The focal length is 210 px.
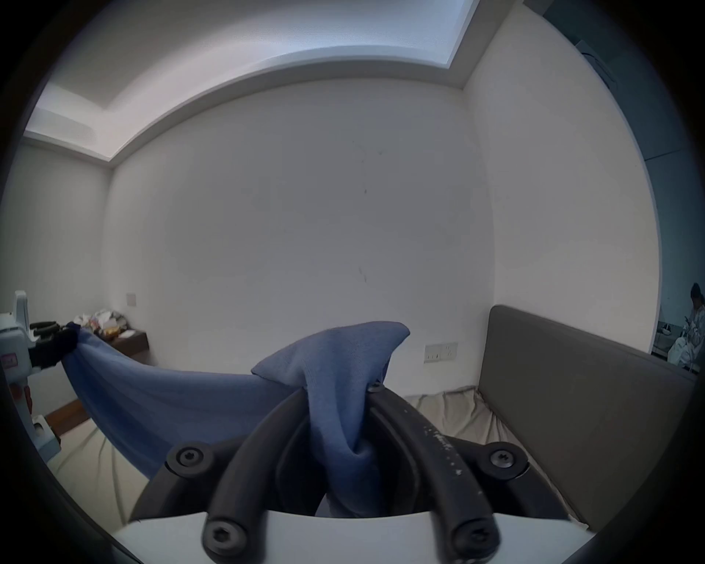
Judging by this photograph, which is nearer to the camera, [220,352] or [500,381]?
[500,381]

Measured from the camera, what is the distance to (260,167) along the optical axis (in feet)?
3.016

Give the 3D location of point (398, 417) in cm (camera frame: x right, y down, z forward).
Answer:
(1.7, 4.9, 6.5)

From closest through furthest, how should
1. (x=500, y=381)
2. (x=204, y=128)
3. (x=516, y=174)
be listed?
(x=516, y=174)
(x=500, y=381)
(x=204, y=128)

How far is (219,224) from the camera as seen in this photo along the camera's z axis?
0.947 meters

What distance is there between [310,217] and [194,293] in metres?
0.811

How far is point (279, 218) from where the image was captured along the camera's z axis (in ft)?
3.070

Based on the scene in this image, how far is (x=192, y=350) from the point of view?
39.78 inches

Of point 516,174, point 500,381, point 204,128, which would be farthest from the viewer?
point 204,128

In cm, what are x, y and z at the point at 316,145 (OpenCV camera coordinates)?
(-18.5, -69.7, 90.4)

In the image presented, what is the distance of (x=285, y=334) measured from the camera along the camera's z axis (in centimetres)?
97.5

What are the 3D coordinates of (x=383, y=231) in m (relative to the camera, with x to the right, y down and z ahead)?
(0.142, -0.233, 0.923)

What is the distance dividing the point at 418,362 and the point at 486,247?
677 millimetres

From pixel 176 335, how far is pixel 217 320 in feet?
1.401

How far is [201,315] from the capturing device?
38.94 inches

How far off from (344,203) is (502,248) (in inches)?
31.33

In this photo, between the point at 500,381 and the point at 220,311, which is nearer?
the point at 500,381

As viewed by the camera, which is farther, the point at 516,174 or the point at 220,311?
the point at 220,311

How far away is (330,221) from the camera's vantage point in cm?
92.9

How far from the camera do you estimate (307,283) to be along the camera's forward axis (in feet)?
3.126

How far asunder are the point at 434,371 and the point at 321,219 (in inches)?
36.94

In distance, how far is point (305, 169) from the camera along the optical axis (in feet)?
3.001

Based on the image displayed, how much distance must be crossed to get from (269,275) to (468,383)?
120.4 centimetres
